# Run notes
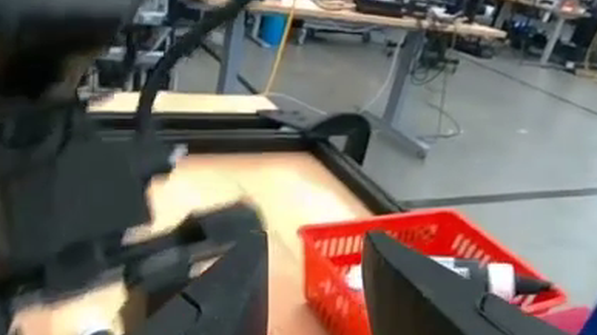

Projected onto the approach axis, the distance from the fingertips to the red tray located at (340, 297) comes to 166 millimeters.
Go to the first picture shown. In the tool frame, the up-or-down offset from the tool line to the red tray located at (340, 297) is 131 millimeters down.
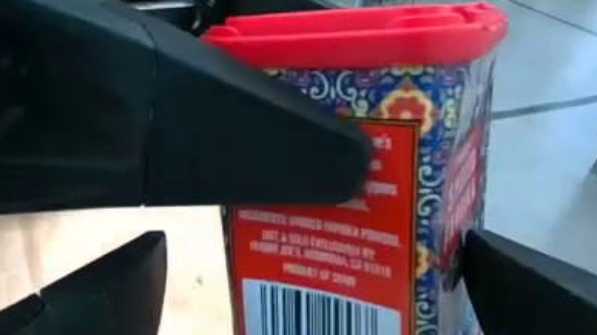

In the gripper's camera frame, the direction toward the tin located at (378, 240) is up.
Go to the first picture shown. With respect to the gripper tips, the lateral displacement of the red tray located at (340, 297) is 36 millimeters right.
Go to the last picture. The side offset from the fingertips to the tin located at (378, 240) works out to 9 millimeters right.
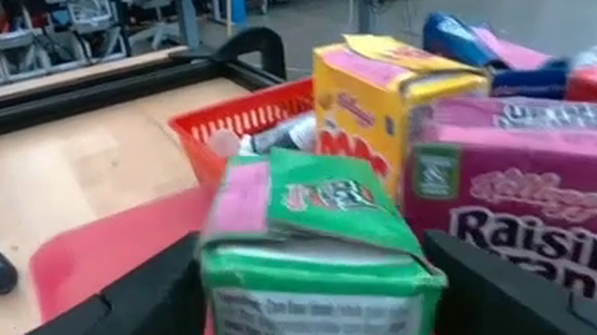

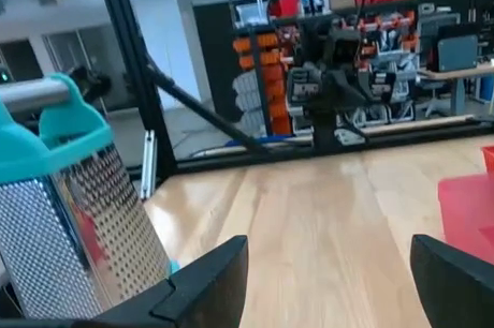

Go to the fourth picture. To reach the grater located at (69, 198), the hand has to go left.
